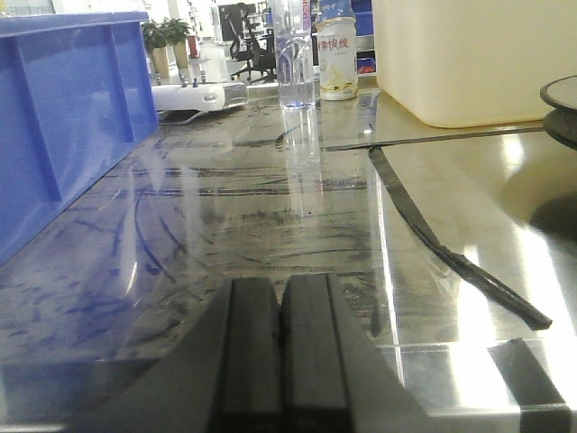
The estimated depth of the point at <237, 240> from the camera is 34 centimetres.
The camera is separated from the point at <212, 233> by 35 centimetres.
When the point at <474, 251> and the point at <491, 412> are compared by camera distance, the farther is the point at <474, 251>.
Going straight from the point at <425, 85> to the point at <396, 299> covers 35 centimetres.
